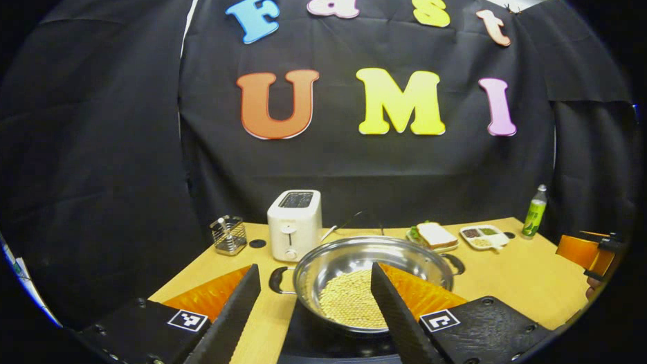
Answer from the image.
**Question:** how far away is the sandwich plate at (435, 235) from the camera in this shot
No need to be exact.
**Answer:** 55 cm

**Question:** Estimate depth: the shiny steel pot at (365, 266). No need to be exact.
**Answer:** 41 cm

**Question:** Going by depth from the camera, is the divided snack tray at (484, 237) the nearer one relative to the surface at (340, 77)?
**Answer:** yes

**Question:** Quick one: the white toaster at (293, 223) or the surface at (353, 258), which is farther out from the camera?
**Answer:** the white toaster at (293, 223)

